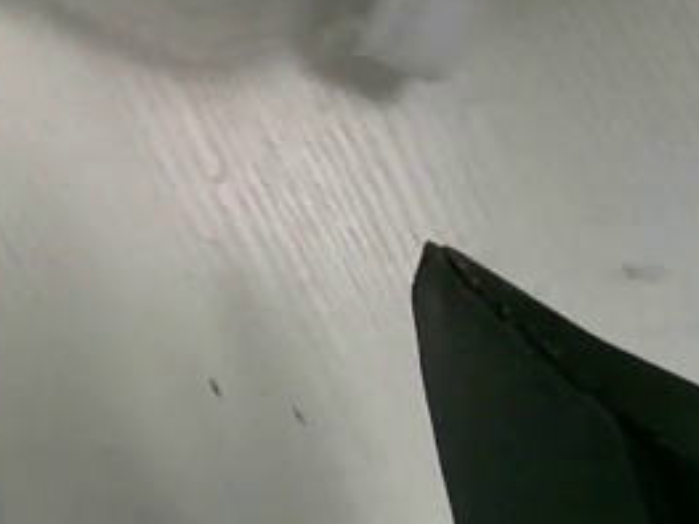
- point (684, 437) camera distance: 8.9 cm
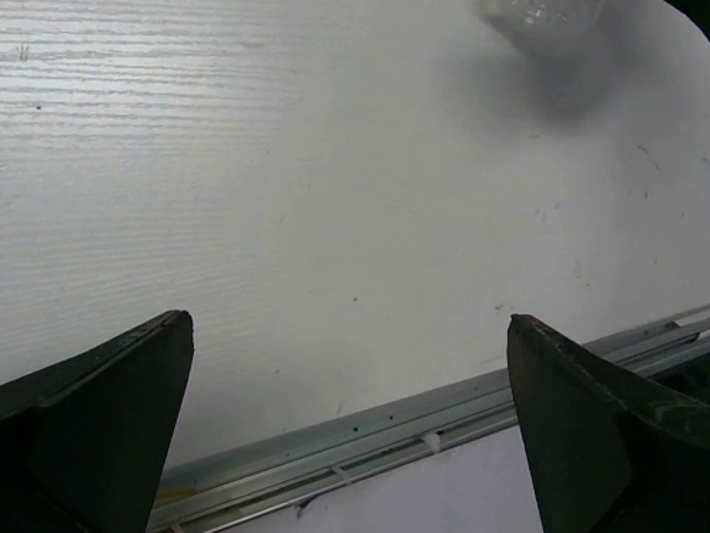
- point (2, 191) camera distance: 24.1 cm
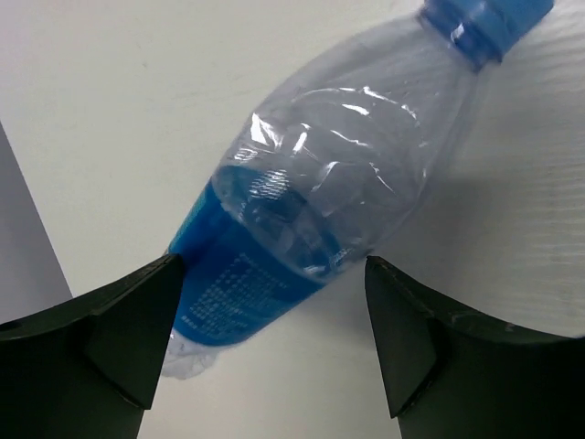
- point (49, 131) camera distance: 26.5 cm
